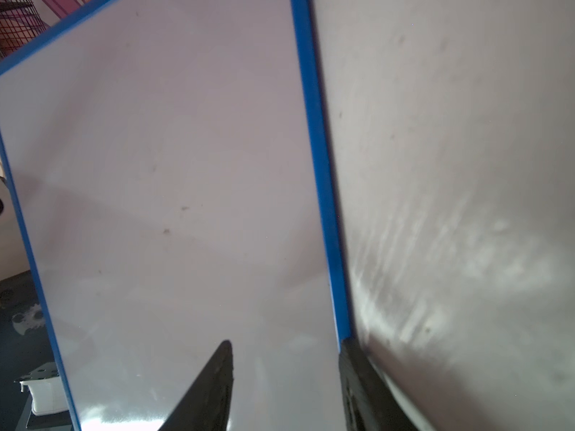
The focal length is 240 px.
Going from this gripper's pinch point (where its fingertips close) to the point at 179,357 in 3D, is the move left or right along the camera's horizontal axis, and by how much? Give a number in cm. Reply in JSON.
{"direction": "left", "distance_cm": 6.5}

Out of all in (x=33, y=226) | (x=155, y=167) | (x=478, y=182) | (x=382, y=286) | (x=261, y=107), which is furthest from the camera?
(x=33, y=226)

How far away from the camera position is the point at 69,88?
5.05 inches

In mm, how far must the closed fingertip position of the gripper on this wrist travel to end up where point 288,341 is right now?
24

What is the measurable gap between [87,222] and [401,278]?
16.7 cm

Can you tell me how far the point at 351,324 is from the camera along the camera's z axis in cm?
10.5

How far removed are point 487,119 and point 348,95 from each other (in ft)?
0.14

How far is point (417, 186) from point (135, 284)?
0.15m

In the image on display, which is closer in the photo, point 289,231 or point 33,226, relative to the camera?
point 289,231

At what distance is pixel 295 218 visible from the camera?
0.337 ft

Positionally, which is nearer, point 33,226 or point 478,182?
point 478,182

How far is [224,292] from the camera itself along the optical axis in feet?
0.40

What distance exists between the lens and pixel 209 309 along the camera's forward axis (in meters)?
0.13

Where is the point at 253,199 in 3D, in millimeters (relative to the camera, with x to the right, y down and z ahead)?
(-15, -7, 106)

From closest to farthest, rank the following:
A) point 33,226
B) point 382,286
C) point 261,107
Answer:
1. point 382,286
2. point 261,107
3. point 33,226

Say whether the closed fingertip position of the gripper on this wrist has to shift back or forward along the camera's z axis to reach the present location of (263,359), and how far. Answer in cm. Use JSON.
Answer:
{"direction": "forward", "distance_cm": 3.0}

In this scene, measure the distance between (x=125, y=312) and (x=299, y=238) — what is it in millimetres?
122

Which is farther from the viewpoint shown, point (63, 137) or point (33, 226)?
point (33, 226)

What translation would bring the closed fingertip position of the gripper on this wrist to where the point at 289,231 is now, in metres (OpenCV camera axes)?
(0.000, -0.044, 0.010)

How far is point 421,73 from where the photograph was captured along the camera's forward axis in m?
0.05

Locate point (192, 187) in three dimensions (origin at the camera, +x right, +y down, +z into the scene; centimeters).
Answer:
(-4.5, -1.2, 11.5)

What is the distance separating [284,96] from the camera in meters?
0.09

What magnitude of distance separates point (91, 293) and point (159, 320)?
5.2 cm

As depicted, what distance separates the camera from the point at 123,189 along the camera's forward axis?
0.13 meters

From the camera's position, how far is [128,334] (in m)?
0.15

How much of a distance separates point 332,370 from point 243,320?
4.8cm

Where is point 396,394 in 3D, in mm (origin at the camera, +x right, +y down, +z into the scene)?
(36, 54, 78)
